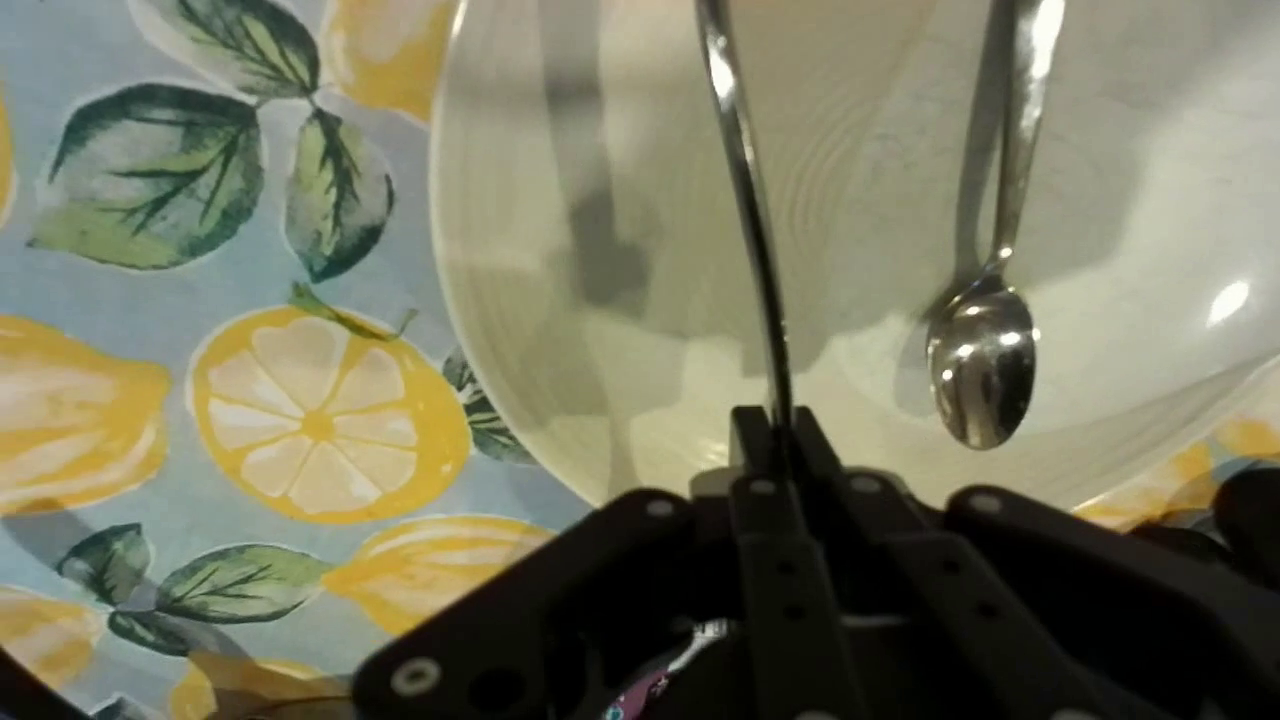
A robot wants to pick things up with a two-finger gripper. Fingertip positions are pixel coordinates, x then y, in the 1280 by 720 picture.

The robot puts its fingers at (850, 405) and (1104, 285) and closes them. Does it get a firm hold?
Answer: Yes

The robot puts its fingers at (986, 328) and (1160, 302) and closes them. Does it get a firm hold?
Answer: No

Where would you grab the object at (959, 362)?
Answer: [[885, 356], [1055, 343]]

